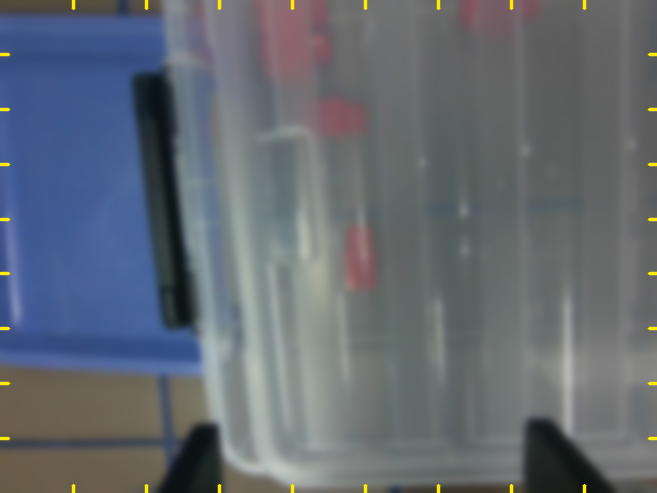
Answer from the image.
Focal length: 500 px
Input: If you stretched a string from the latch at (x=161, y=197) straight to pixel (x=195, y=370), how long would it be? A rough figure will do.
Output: 216 millimeters
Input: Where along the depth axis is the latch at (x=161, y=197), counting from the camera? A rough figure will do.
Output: 338 millimeters
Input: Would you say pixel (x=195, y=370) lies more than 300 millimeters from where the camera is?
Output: Yep
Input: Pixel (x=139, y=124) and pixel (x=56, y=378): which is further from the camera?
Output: Pixel (x=56, y=378)
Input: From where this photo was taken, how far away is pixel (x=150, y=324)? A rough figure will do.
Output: 508 millimeters
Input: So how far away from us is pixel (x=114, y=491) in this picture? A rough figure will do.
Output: 543 millimeters
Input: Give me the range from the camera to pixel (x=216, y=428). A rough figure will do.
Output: 141 millimeters
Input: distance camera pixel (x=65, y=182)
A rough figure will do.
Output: 493 millimeters
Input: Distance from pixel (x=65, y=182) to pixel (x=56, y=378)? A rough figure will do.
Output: 208 millimeters
